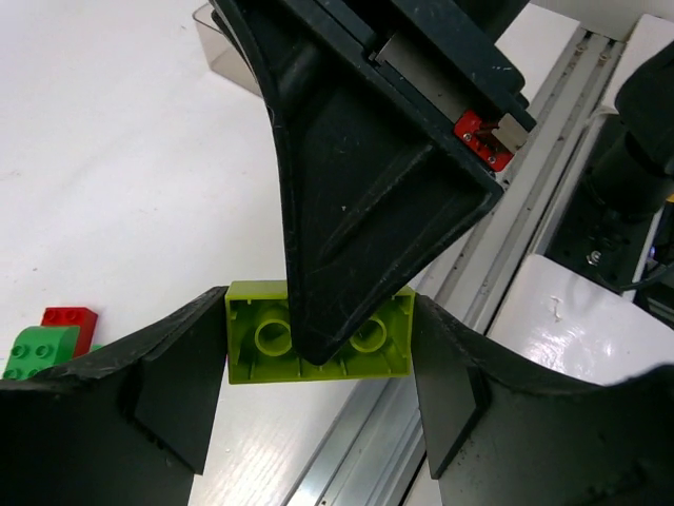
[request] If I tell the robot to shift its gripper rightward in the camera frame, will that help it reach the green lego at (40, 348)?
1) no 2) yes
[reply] 1)
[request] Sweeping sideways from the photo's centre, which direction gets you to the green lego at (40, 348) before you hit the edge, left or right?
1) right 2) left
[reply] 2)
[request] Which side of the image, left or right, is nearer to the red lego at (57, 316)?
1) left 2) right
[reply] 1)
